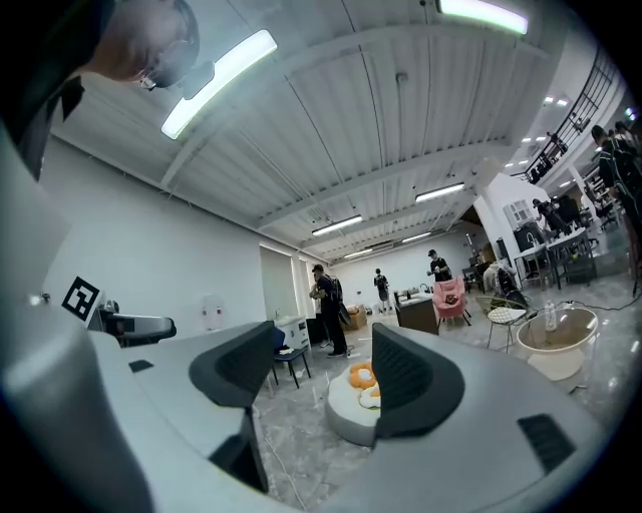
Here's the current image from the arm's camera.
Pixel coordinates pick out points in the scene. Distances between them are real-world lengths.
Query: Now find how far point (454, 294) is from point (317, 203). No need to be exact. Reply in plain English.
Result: About 3.2 metres.
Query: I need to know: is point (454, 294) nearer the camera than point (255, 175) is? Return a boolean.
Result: false
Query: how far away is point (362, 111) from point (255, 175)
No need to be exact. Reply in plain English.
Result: Somewhere around 1.7 metres.
